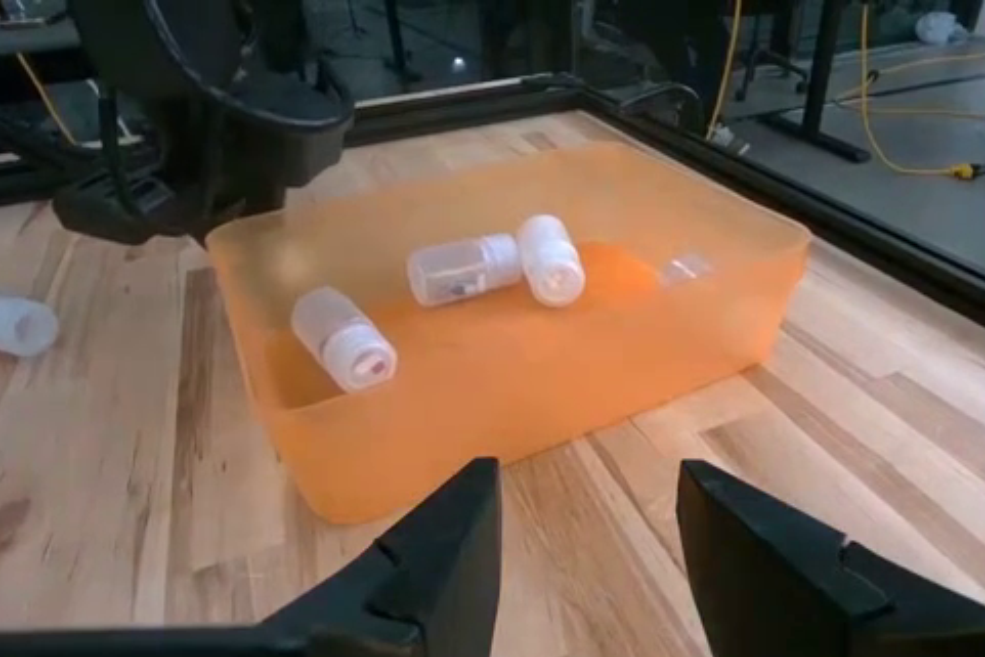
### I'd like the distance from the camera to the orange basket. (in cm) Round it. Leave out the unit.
25

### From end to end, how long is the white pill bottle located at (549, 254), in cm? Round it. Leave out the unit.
5

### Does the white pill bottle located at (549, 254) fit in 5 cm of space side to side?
yep

